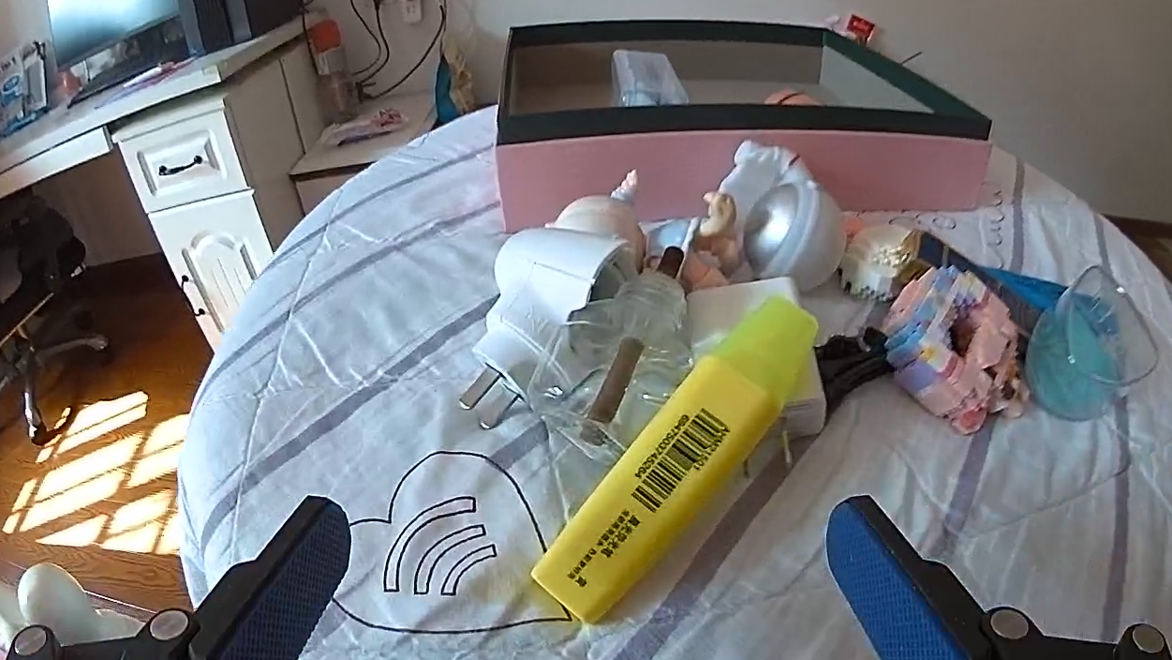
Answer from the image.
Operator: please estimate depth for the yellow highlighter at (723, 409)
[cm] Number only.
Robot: 14.3
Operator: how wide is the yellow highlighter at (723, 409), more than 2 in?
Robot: no
